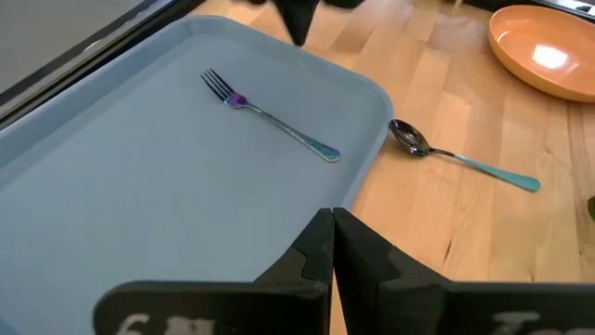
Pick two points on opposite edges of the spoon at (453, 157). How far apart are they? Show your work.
Real size: about 19.4 cm
Edge pixels: (390, 130), (531, 191)
Size in pixels = sqrt((531 - 390)^2 + (191 - 130)^2) = 154 px
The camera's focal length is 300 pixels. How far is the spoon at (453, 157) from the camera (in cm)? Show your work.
Depth = focal length * real size / size in pixels = 300 * 19.4 / 154 = 37.8 cm
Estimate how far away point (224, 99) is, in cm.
40.0
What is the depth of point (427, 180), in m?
0.367
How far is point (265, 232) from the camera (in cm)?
30.6
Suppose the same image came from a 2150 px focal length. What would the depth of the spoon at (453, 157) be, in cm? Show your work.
Depth = focal length * real size / size in pixels = 2150 * 19.4 / 154 = 270.8 cm
